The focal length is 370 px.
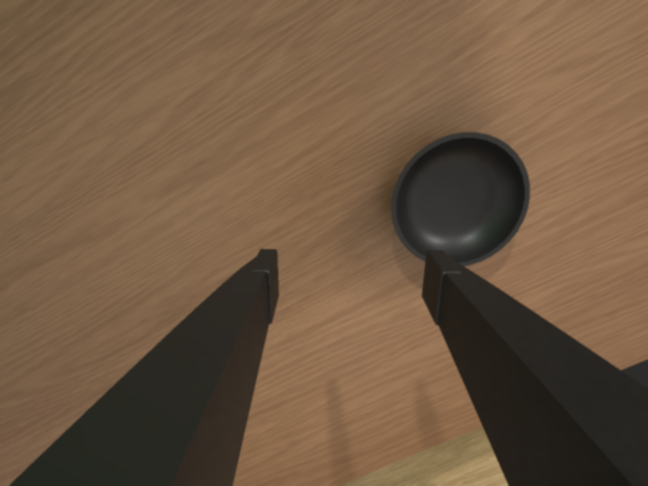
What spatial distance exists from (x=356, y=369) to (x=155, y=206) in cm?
18.2

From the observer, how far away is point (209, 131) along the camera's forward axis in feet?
0.720

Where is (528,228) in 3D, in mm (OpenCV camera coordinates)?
(133, -10, 241)

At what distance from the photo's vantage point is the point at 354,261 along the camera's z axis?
0.249 metres

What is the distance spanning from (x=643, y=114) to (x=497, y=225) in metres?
0.104

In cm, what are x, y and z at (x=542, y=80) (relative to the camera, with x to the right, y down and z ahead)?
(12.5, -9.3, 21.1)

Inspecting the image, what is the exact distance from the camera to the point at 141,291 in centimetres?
25.5

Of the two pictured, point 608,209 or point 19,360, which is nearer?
point 608,209

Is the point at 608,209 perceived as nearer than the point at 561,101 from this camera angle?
No

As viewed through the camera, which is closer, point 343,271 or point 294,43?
point 294,43

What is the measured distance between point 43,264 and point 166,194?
0.331 ft

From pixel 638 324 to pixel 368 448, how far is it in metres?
0.223

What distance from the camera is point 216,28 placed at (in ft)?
0.661

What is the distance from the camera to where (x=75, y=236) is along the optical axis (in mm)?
241

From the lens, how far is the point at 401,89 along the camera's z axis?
21.3 centimetres

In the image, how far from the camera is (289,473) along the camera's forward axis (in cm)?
31.4

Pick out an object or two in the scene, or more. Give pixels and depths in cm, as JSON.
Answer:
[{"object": "bowl", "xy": [461, 197], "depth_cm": 23.0}]

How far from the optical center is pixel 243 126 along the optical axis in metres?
0.219
